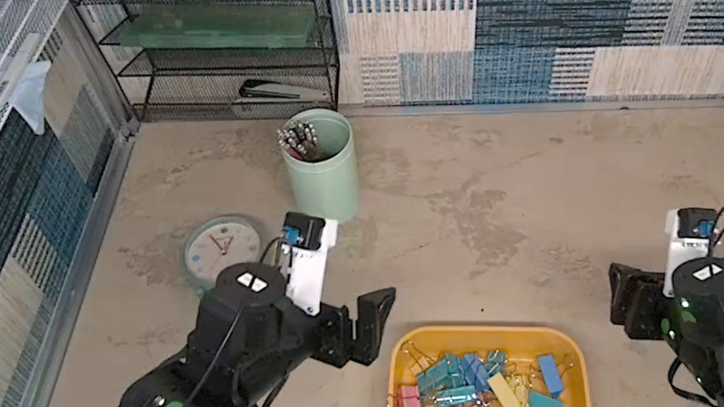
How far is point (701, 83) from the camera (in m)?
1.25
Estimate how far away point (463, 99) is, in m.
1.25
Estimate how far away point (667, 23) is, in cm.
114.9
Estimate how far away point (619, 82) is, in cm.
123.5
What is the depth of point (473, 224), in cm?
107.8
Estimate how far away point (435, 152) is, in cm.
116.8
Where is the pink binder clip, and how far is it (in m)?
(411, 403), 0.866 m
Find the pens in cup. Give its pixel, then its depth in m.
(299, 140), 0.955 m
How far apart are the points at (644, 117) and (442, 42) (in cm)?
38.8
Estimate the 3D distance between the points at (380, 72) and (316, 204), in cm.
28.1
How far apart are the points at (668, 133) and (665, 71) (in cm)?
11.4
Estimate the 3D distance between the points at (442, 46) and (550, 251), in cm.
39.1
